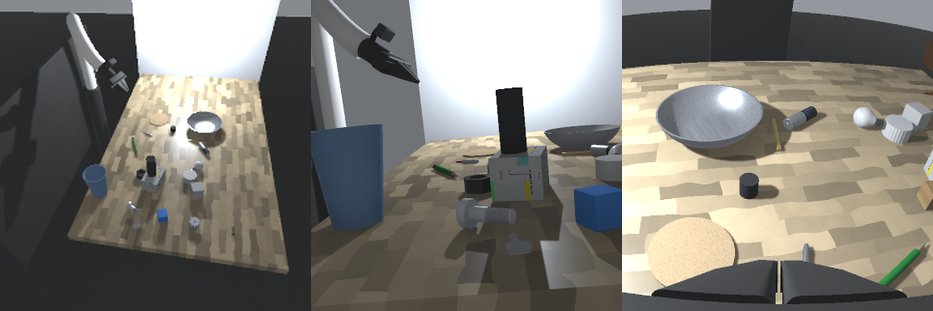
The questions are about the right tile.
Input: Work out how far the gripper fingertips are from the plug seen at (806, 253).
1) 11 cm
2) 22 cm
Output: 2) 22 cm
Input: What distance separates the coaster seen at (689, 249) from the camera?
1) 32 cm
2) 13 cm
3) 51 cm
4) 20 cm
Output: 1) 32 cm
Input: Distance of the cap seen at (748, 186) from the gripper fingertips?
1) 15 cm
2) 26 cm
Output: 2) 26 cm
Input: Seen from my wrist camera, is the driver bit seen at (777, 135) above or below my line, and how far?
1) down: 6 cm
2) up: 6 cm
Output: 2) up: 6 cm
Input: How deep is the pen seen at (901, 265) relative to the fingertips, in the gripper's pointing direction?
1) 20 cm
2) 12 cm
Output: 1) 20 cm
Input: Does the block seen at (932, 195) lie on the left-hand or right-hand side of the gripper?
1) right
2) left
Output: 1) right
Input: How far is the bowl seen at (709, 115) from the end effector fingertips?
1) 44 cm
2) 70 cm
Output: 1) 44 cm
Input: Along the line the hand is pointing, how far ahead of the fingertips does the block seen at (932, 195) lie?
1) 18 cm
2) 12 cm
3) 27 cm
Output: 3) 27 cm
